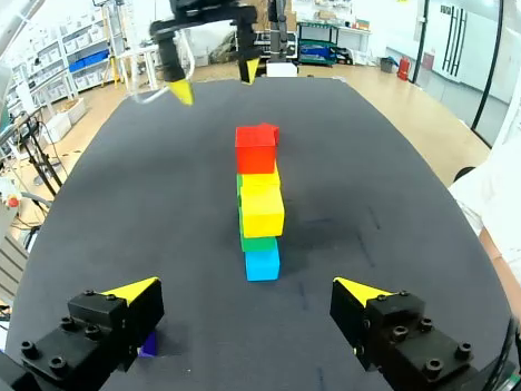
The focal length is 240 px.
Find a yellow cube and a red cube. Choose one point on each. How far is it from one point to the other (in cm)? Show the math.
Yellow cube: pixel (262, 202), depth ≈ 17.5 cm
Red cube: pixel (254, 140), depth ≈ 18.0 cm
Difference in the image plane ≈ 4.8 cm
Depth difference = 18.0 − 17.5 = 0.5 cm
Straight-line distance = √(difference in the image plane² + depth difference²) = √(4.8² + 0.5²) = 4.8 cm
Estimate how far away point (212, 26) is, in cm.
299.6
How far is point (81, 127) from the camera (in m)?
2.233
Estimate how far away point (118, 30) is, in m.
2.771
